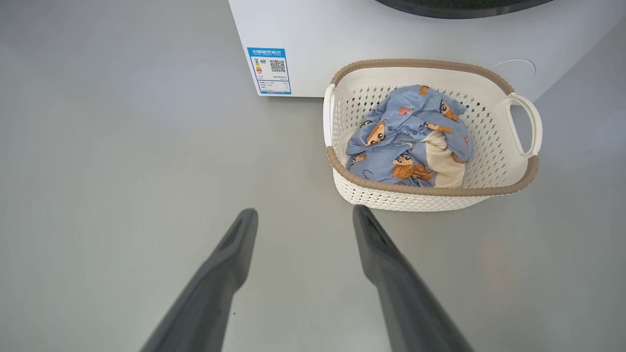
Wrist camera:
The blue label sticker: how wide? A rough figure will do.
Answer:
About 6 centimeters
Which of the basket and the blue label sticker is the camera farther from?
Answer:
The blue label sticker
